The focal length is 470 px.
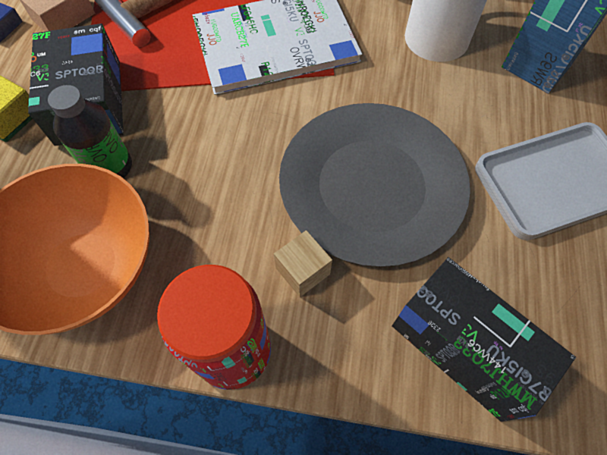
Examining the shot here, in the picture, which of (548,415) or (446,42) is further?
(446,42)

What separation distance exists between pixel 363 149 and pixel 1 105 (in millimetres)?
428

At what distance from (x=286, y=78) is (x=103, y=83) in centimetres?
22.2

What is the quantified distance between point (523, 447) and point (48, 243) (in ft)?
1.693

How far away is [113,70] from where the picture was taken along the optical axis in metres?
0.589

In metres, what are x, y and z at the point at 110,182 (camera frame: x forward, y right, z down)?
(0.497, -0.202, -0.047)

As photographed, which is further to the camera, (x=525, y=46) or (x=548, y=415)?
(x=525, y=46)

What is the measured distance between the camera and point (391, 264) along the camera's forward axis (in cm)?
49.0

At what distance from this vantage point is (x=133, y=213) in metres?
0.498

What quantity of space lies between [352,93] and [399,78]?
6.8 centimetres

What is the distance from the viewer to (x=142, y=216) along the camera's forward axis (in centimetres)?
48.1

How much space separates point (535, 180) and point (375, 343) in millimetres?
273

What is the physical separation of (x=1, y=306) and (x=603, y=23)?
32.54 inches

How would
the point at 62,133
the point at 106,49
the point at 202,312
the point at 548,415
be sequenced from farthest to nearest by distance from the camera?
the point at 106,49 → the point at 62,133 → the point at 548,415 → the point at 202,312

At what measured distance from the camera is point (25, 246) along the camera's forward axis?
502 mm

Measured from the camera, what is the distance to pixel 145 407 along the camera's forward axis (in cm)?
126.3

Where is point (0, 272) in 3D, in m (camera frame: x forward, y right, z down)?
(0.477, -0.305, 0.045)

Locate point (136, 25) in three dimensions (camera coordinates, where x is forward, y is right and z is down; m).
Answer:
(0.625, -0.219, -0.266)

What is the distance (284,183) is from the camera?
0.533m

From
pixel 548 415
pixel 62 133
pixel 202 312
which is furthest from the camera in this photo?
pixel 62 133

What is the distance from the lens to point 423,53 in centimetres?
63.4

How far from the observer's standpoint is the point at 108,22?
26.18 inches

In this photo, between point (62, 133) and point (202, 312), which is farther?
point (62, 133)
